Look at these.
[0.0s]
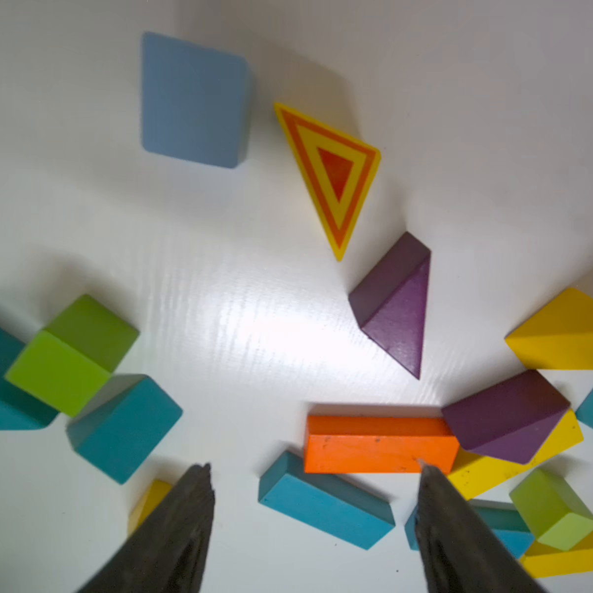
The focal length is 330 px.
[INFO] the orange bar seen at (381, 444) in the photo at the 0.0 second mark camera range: 0.186 m
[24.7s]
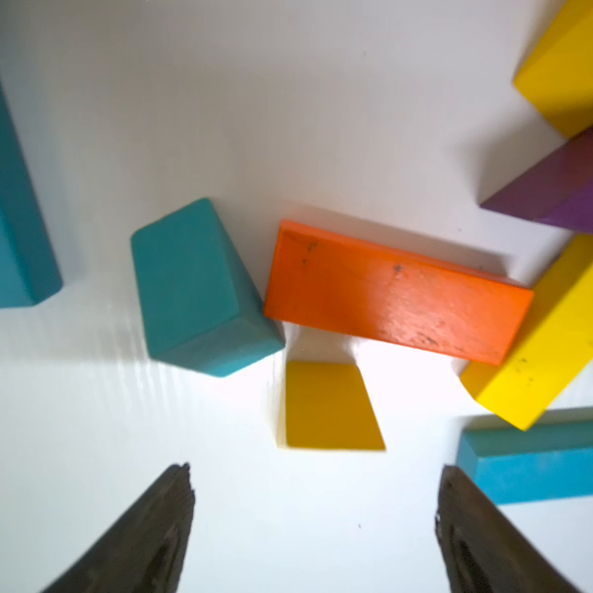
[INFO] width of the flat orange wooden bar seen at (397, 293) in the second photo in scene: 0.029 m
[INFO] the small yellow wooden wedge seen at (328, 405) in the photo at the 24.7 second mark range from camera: 0.109 m
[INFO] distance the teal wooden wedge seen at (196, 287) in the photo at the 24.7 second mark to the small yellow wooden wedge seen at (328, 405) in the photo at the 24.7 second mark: 0.055 m
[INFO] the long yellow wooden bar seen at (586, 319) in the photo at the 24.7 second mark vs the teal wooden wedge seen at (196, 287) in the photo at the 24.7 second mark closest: the teal wooden wedge
